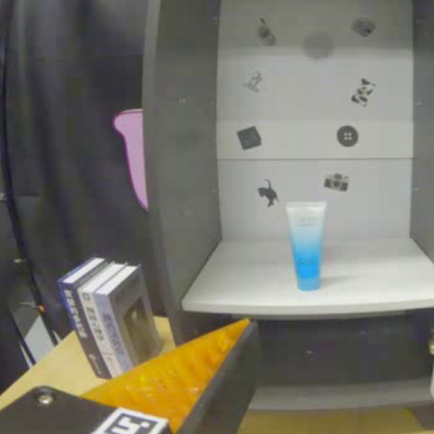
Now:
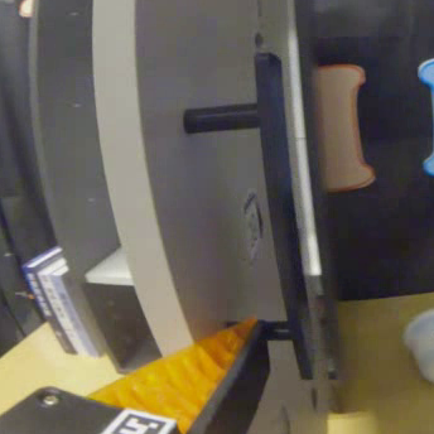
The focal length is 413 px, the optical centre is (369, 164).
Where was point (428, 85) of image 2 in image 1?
out of view
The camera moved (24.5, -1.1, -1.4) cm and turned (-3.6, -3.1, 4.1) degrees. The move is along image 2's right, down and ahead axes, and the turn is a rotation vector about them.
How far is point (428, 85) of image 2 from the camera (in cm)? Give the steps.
Same point in image 1: out of view, so can't triangulate
Depth ≈ 86.2 cm
